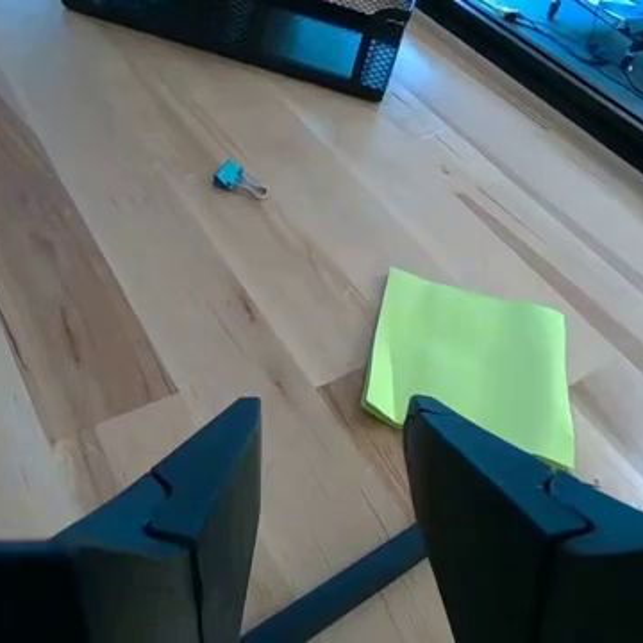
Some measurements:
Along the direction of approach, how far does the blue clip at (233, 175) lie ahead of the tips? 181 mm ahead.
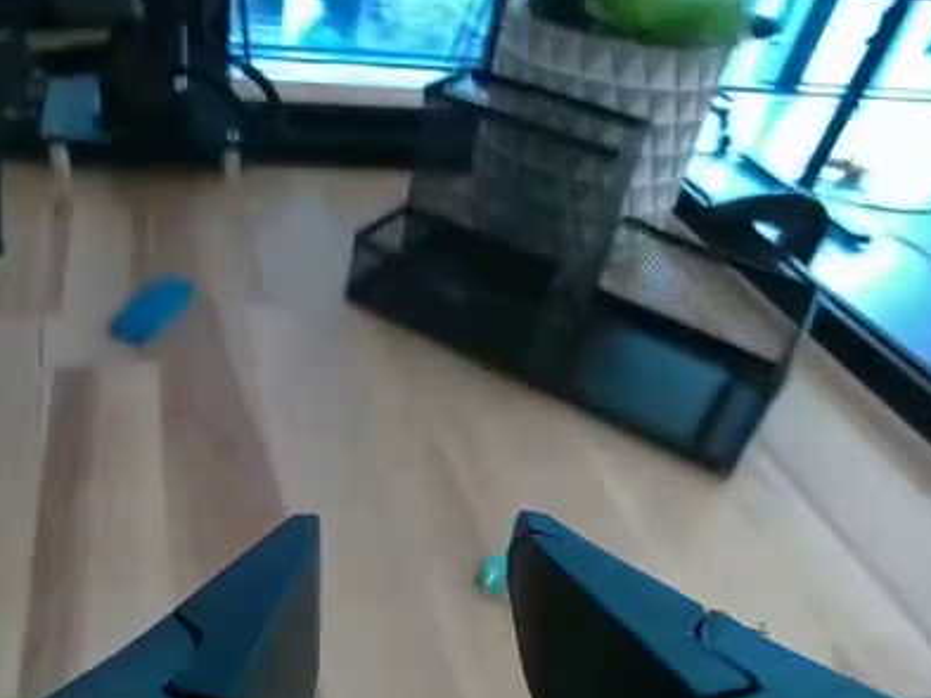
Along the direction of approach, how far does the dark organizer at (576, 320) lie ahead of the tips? 295 mm ahead.
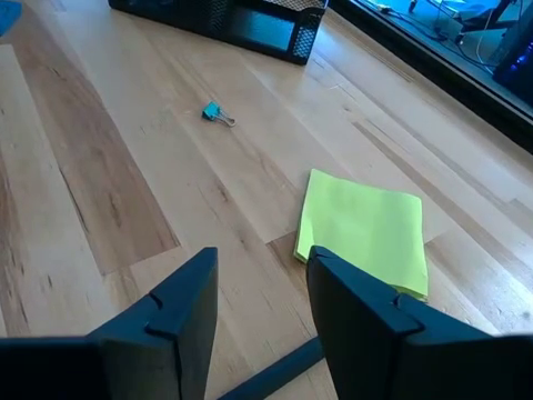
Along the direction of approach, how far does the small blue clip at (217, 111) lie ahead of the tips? 184 mm ahead.
